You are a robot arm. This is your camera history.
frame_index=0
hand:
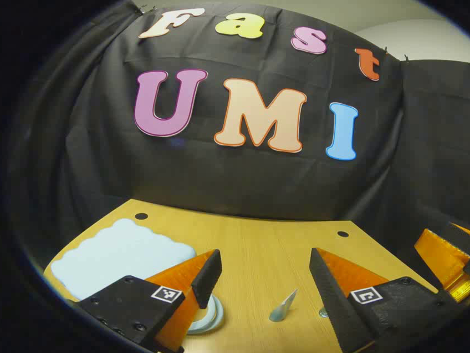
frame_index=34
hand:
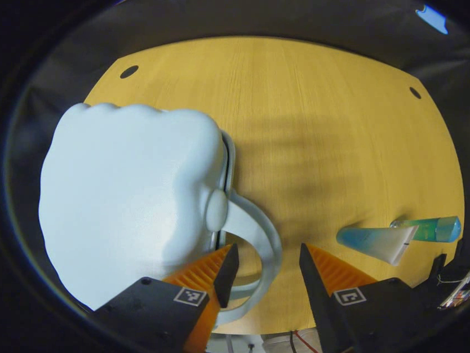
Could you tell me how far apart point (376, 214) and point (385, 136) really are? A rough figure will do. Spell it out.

twenty centimetres

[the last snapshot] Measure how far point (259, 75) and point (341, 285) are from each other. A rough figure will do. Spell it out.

forty centimetres

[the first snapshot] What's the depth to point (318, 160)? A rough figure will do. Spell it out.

fifty-seven centimetres

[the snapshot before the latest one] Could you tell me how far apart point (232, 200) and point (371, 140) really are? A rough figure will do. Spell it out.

sixty-one centimetres

